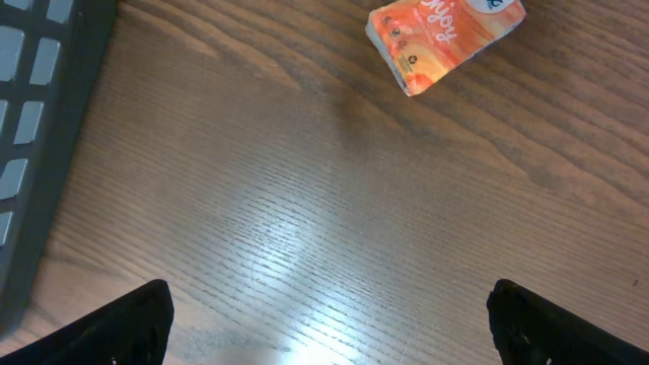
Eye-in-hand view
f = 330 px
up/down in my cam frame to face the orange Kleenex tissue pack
Up
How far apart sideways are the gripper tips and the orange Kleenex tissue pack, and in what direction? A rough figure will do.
Right: 6 cm
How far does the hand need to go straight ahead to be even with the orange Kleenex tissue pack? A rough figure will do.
12 cm
